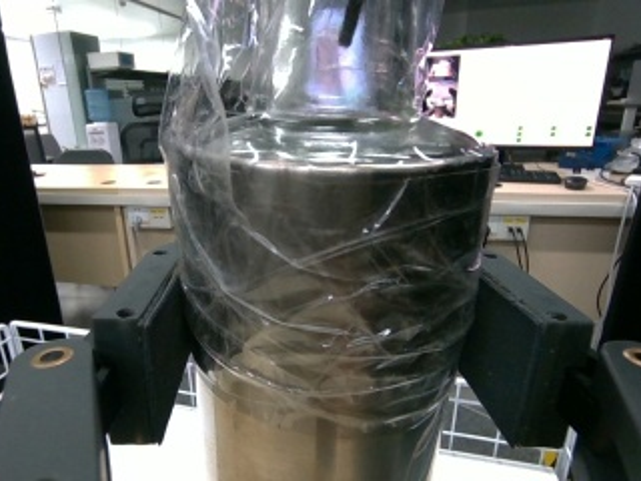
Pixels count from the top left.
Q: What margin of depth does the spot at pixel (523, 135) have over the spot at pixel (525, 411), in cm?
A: roughly 151.8cm
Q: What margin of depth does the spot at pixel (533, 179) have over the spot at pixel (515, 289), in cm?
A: roughly 143.5cm
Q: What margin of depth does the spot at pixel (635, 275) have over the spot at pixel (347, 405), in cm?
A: roughly 97.7cm
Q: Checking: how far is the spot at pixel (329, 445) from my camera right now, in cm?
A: roughly 6.9cm
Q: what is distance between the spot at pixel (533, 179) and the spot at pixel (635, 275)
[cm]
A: roughly 55.2cm
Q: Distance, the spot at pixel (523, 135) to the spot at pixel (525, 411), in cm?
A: roughly 170.7cm
